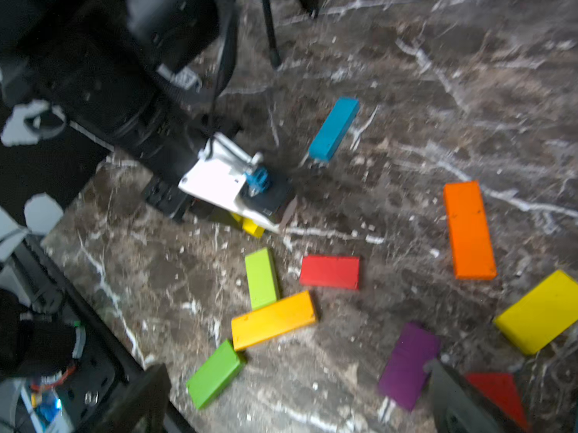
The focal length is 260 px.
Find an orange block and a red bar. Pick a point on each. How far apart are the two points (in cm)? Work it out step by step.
Orange block: at (474, 263), depth: about 22.6 cm
Red bar: at (325, 271), depth: about 26.6 cm
Difference across the image: about 12.6 cm
Depth difference = 26.6 - 22.6 = 4.0 cm
Distance = sqrt(difference across the image^2 + depth difference^2) = sqrt(12.6^2 + 4.0^2) = 13.2 cm
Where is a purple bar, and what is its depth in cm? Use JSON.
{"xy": [402, 382], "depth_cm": 20.9}
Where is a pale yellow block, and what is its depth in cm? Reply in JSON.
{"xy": [558, 302], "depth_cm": 19.6}
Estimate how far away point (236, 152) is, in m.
0.210
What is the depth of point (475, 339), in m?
0.216
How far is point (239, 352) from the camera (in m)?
0.272
